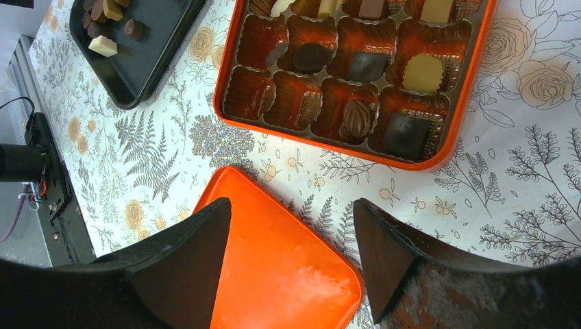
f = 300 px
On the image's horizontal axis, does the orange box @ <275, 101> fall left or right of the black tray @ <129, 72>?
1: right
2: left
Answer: 1: right
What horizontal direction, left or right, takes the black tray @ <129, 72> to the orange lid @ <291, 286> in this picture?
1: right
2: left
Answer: 1: right
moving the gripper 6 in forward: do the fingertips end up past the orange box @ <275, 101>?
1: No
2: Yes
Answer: 2: Yes
